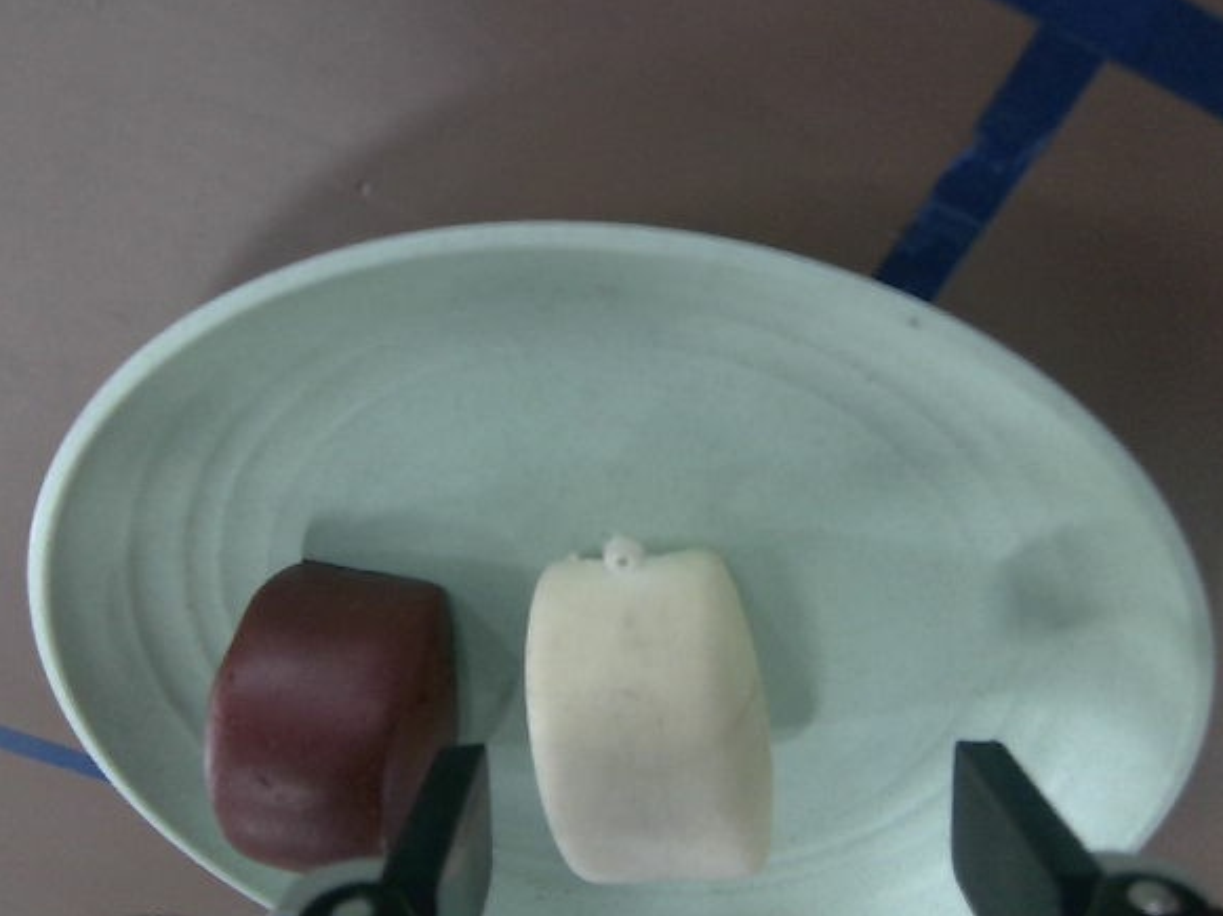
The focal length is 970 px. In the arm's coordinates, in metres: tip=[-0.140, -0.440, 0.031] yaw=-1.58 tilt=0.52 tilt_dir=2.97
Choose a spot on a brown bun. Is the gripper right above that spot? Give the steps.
Brown bun: at (323, 704)
Where the gripper would land: (716, 784)
Error right in the image ≈ -0.065 m
Error up in the image ≈ 0.010 m
Image right, in the arm's axes = (cos(yaw), sin(yaw)) = (cos(-1.58), sin(-1.58)) = (-0.009, -1.000)
Image up, in the arm's axes = (-sin(yaw), cos(yaw)) = (1.000, -0.009)
Move = error right · image right + error up · image up = -0.065 · (-0.009, -1.000) + 0.010 · (1.000, -0.009) = (0.011, 0.065) m
Goal = tip + move = (-0.140, -0.440) + (0.011, 0.065) = (-0.129, -0.375) m
Distance to move = √(0.011² + 0.065²) = 0.066 m
Lined up (within 0.02 m)? 0.066 ≥ 0.02, so no
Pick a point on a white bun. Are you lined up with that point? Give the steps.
White bun: at (649, 708)
Where the gripper would land: (716, 784)
Error right in the image ≈ -0.010 m
Error up in the image ≈ 0.018 m
Image right, in the arm's axes = (cos(yaw), sin(yaw)) = (cos(-1.58), sin(-1.58)) = (-0.009, -1.000)
Image up, in the arm's axes = (-sin(yaw), cos(yaw)) = (1.000, -0.009)
Move = error right · image right + error up · image up = -0.010 · (-0.009, -1.000) + 0.018 · (1.000, -0.009) = (0.018, 0.010) m
Goal = tip + move = (-0.140, -0.440) + (0.018, 0.010) = (-0.122, -0.430) m
Distance to move = √(0.018² + 0.010²) = 0.021 m
Lined up (within 0.02 m)? 0.021 ≥ 0.02, so no
